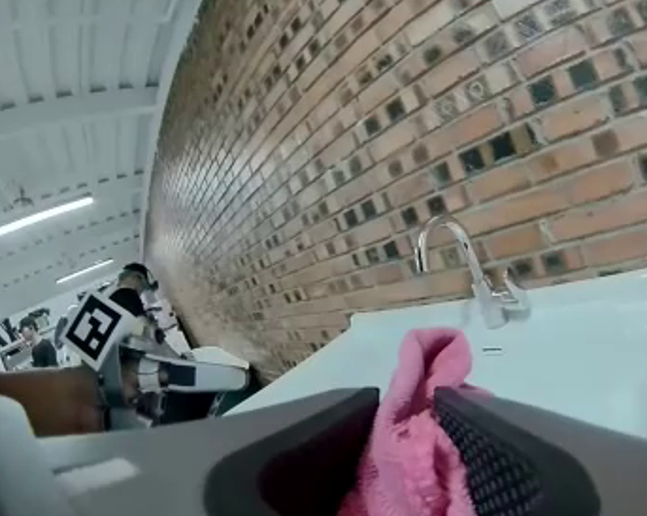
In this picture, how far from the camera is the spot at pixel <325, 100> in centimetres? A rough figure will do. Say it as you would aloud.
Seventy-three centimetres.
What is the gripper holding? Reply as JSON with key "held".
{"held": "pink cloth"}
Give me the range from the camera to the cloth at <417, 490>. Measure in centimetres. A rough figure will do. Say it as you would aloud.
Eight centimetres.
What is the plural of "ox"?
Oxen
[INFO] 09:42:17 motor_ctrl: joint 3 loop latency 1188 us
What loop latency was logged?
1188 us
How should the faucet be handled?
Move its lever gently
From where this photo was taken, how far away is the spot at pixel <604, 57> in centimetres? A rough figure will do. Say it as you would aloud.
Twenty-four centimetres.
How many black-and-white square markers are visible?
One
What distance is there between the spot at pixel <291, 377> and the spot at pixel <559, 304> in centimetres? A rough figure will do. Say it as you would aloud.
Sixty-six centimetres.
